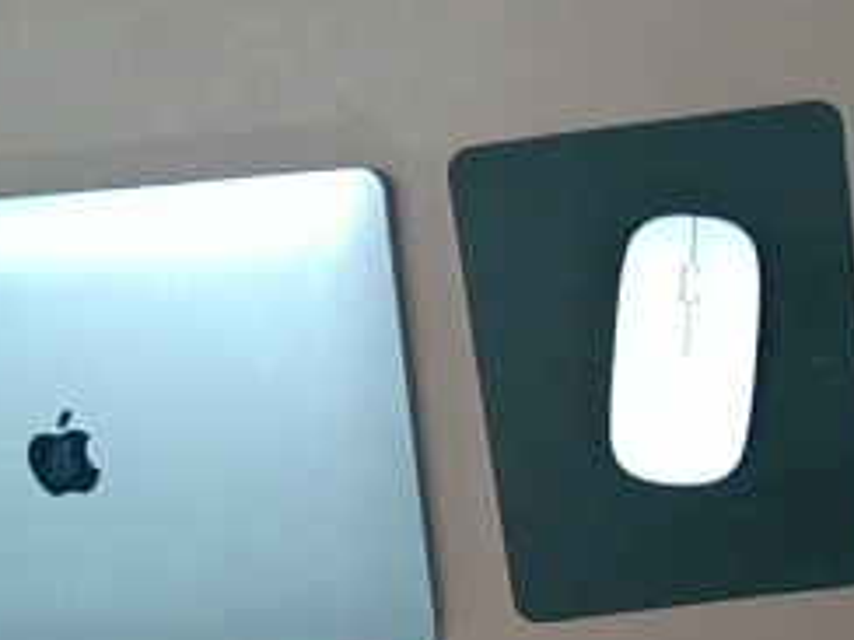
After turning the printed photo 180 degrees, which side of the silver laptop is the white mouse on, right or left?
Answer: left
If a robot used the white mouse's position as its estimate of where the silver laptop is, which way would that estimate be off in the image, left or right?
Answer: right
Suppose the silver laptop and the white mouse traded containers that were each made to measure. Which would end up with spare room, the silver laptop or the white mouse?
Answer: the white mouse
